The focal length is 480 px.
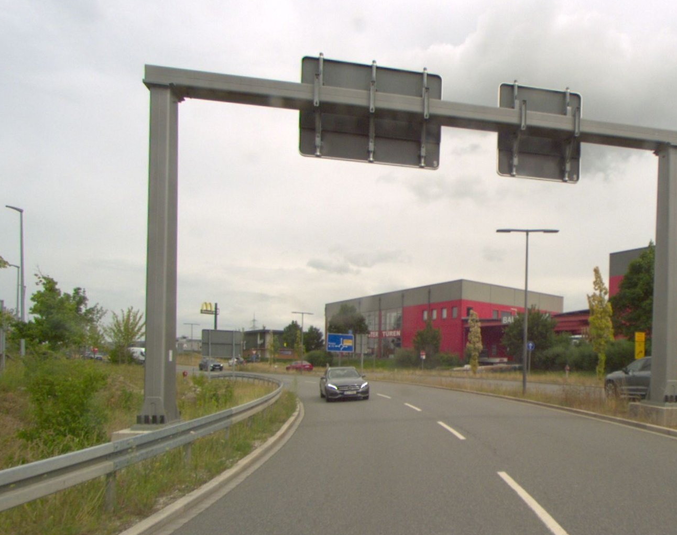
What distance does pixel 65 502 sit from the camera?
15.5 ft

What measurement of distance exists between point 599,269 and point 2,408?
25.7m

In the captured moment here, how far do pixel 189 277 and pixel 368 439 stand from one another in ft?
16.6

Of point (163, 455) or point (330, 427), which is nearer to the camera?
point (163, 455)

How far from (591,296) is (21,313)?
29.1 meters

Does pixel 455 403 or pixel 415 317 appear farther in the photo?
pixel 415 317

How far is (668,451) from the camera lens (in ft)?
21.5

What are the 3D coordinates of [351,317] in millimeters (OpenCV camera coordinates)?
(2577, 7593, 74918)

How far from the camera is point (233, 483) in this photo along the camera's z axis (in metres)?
7.02

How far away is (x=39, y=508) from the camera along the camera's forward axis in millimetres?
4449

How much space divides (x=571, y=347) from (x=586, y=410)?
2885 cm

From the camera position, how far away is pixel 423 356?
56.8 m

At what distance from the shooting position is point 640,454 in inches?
260

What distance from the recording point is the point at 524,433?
954 cm

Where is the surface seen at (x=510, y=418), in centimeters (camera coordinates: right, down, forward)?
(470, 404, 1199)

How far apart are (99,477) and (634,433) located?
918 centimetres

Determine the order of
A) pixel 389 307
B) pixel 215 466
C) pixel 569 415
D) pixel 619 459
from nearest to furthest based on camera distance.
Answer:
pixel 619 459 → pixel 215 466 → pixel 569 415 → pixel 389 307

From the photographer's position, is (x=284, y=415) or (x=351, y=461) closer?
(x=351, y=461)

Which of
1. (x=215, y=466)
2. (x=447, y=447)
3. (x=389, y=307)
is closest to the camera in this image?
(x=215, y=466)

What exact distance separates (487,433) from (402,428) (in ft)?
8.06

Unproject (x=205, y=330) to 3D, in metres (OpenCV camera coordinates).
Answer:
(-9.18, 4.87, 38.32)

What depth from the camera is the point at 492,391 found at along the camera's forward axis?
2141cm

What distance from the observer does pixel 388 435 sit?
10609mm
